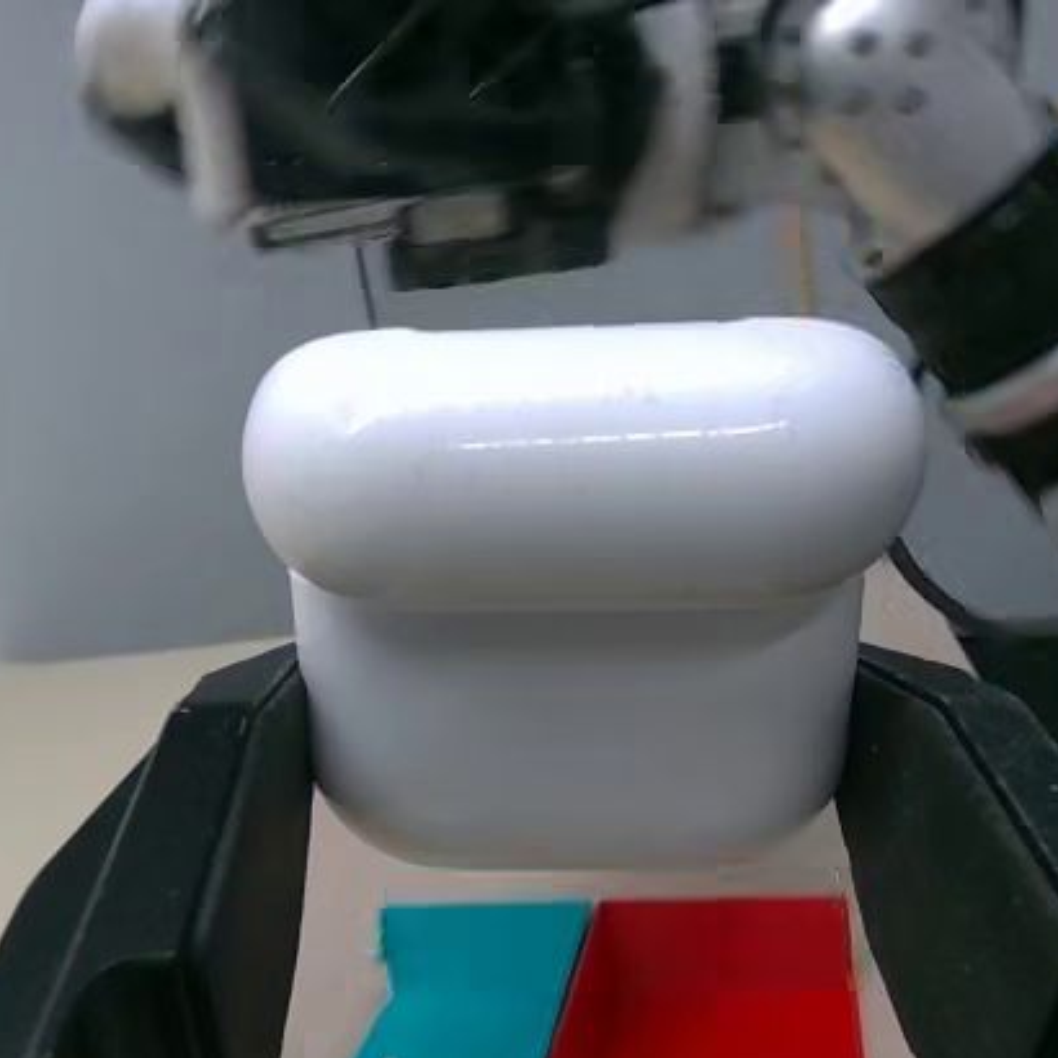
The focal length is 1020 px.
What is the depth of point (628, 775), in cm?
8.8
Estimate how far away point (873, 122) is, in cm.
22.8
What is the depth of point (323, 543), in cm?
7.4
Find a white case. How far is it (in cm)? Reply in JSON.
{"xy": [576, 548], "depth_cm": 7.3}
